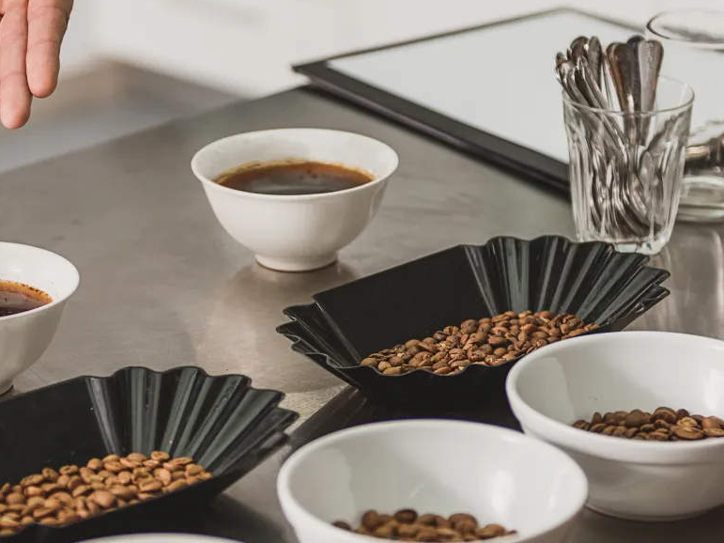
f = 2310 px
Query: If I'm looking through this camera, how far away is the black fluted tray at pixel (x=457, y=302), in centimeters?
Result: Roughly 108.0 cm.
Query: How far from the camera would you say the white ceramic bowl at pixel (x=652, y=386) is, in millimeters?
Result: It's about 966 mm away.
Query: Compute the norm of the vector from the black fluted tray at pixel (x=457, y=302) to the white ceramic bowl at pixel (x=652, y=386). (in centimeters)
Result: Looks like 13.8 cm.
